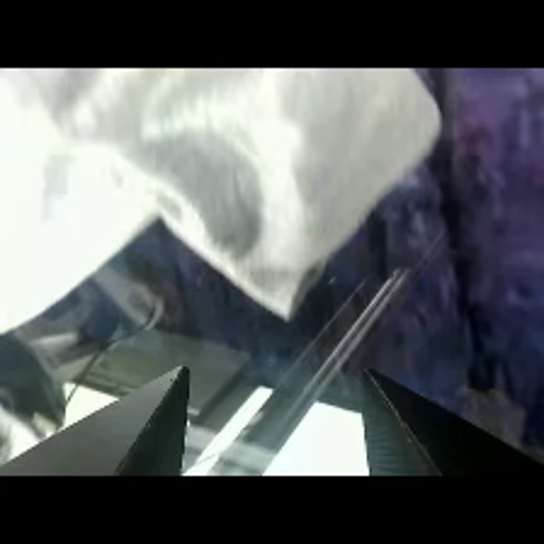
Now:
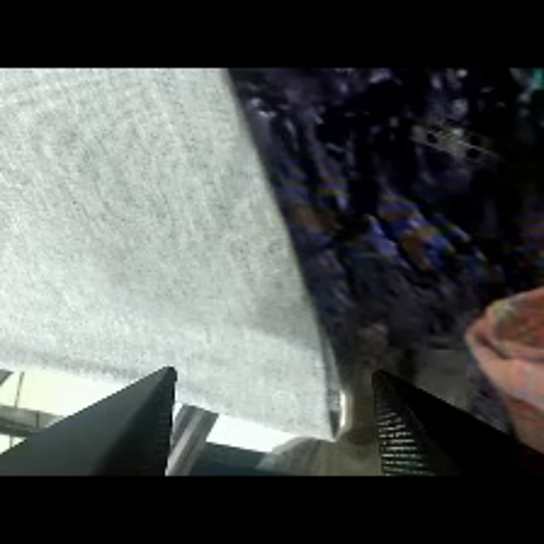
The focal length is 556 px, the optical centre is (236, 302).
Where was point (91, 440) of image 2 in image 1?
on the gripper
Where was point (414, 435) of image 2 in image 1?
on the gripper
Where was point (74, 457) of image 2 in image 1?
on the gripper
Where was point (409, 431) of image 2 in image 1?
on the gripper
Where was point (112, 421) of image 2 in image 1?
on the gripper
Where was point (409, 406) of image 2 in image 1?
on the gripper
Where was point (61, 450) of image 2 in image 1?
on the gripper
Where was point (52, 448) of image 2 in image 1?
on the gripper
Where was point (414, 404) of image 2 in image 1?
on the gripper
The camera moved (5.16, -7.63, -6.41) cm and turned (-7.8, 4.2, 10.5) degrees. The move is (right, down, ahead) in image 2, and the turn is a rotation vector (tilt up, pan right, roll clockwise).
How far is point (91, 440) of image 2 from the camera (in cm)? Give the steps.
Same point in image 1: it moves with the camera, so can't triangulate
Depth by eye ~ 11.4 cm
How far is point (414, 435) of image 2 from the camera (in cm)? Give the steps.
Same point in image 1: it moves with the camera, so can't triangulate
Depth by eye ~ 13.8 cm
